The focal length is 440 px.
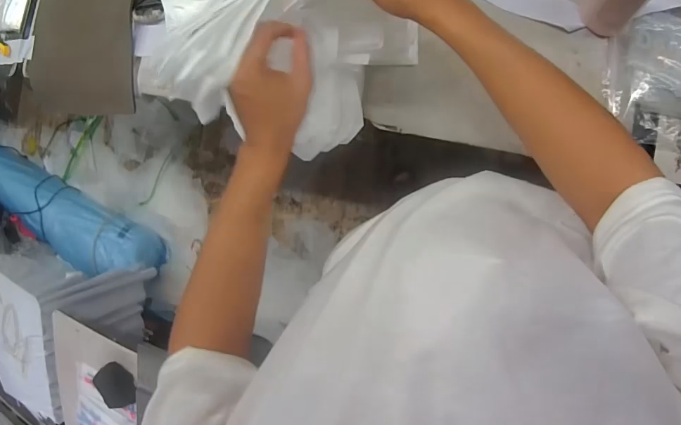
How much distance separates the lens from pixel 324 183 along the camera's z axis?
1.49 m

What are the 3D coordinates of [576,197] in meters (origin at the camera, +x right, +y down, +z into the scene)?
(0.196, -0.008, 0.325)

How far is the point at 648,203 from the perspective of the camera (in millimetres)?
256

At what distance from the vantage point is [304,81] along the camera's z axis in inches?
15.51

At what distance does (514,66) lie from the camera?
0.32 metres

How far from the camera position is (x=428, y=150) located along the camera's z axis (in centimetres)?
146.3

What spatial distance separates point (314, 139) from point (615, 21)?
446 mm

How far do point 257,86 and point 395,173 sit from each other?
43.58 inches

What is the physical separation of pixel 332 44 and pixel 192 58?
180mm

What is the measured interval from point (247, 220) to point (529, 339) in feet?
0.92

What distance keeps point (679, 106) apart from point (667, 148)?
72 millimetres

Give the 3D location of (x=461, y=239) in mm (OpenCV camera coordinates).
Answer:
(101, 24, 357)

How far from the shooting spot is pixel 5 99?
75.98 inches

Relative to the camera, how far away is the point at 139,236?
1.62 meters

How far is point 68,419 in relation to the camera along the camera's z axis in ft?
3.29

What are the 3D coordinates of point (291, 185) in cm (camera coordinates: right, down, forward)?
(-17.1, -9.3, 150.5)

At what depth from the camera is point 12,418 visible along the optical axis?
1.13 m

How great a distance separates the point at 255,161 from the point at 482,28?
24.3cm
